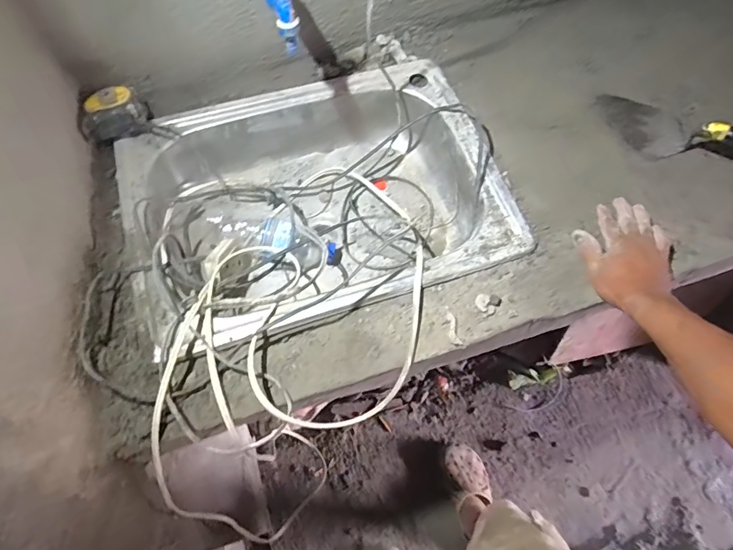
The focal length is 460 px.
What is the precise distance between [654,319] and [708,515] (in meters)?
1.231

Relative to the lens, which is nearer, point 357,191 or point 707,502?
point 357,191

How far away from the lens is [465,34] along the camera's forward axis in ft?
2.647

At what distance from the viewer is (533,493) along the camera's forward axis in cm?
133.4

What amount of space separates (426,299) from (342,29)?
0.474 m

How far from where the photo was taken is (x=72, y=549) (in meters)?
0.406

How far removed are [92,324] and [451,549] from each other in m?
1.156

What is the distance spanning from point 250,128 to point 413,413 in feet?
3.319

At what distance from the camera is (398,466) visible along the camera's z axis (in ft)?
4.419

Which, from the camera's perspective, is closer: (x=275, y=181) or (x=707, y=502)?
(x=275, y=181)

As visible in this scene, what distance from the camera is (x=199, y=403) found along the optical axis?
52.9 cm

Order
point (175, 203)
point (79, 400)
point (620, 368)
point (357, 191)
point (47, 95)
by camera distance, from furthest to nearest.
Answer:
point (620, 368) > point (357, 191) > point (175, 203) > point (47, 95) > point (79, 400)

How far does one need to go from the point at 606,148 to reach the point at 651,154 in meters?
0.064

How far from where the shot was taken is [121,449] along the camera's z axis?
1.648ft

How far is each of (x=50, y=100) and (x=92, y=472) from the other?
0.449 m

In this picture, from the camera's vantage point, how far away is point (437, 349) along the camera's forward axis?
0.571 metres

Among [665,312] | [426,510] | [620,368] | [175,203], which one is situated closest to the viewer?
[665,312]

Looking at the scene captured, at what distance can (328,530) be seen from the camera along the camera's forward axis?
1275mm

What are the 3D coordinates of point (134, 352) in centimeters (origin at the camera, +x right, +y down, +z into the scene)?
(-27.5, 9.1, 54.3)

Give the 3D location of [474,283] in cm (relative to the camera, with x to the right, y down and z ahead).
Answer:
(14.4, 1.1, 61.2)

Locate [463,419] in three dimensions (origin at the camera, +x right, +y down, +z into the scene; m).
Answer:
(0.301, 0.447, 1.419)

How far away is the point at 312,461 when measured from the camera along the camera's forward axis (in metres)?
1.355

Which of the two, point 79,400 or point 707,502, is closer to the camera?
point 79,400
